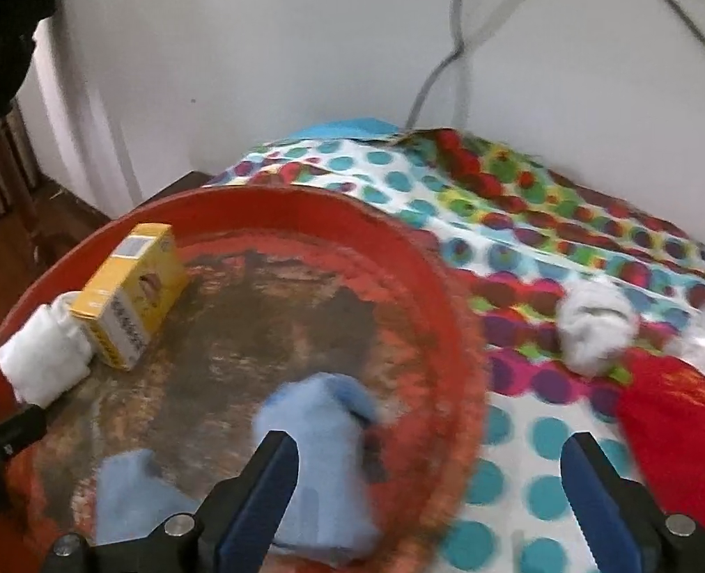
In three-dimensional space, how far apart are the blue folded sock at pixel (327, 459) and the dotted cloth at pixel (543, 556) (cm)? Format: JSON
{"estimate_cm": 10.8}
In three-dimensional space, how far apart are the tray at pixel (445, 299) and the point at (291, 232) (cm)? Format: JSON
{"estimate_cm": 15.3}
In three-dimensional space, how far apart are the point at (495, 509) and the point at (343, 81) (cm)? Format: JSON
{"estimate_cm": 45.4}
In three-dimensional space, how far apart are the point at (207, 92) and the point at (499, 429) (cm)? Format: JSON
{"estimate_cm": 66.1}
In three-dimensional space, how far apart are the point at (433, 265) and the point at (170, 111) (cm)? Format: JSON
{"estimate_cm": 71.6}
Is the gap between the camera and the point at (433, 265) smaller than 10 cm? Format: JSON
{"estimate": false}
